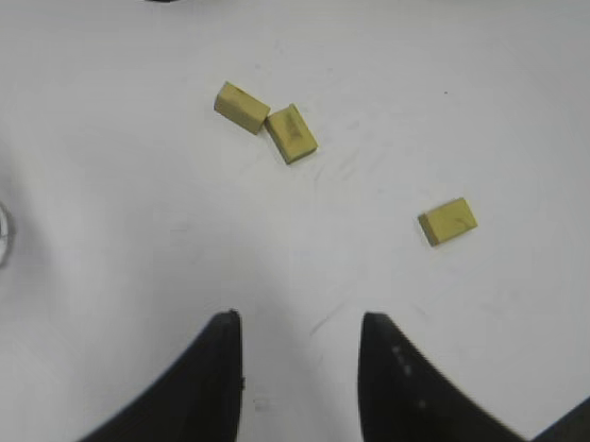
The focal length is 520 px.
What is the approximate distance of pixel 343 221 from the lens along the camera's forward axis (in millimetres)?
326

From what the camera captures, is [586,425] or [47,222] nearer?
[47,222]

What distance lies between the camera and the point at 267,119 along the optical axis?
0.317 m

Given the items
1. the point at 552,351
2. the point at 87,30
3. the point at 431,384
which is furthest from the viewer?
the point at 552,351

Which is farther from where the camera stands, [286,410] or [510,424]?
[510,424]

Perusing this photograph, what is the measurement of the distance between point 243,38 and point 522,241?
23.0 cm

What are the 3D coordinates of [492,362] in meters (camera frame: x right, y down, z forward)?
(0.123, 0.088, 0.331)

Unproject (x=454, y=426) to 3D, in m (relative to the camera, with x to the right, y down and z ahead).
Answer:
(0.022, 0.029, 0.075)

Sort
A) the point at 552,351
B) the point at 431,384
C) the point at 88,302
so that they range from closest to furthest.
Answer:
1. the point at 431,384
2. the point at 88,302
3. the point at 552,351

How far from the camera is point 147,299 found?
283 mm

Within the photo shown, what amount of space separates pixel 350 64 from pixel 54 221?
0.212 m

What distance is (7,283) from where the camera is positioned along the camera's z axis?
0.267 meters

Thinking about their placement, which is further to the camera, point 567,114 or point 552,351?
point 567,114

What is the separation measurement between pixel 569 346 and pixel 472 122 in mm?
163

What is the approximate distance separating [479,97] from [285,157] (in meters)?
0.158

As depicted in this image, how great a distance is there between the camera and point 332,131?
33.9cm

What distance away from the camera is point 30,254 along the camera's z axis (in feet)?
0.895

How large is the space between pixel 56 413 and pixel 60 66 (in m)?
0.189

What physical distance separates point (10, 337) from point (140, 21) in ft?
0.643

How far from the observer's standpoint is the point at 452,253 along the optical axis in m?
0.341

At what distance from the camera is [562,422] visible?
33.5 cm

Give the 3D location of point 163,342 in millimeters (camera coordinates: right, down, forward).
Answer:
(-70, 65, 280)

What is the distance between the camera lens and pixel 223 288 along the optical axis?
29.5 cm
